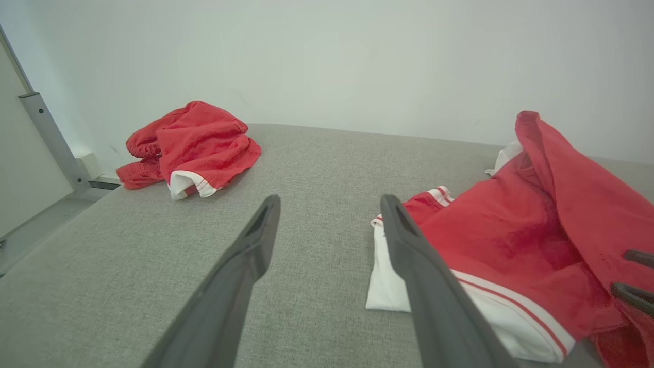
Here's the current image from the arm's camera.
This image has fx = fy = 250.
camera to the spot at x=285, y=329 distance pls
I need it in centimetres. 18.4
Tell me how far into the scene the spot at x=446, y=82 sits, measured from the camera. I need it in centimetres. 58.4
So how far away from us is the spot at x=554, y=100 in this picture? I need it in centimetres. 56.2
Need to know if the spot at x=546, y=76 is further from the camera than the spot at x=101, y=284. Yes
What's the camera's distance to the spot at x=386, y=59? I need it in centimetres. 58.0
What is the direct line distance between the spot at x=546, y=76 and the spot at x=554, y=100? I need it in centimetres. 6.4
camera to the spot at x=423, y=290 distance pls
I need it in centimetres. 6.8
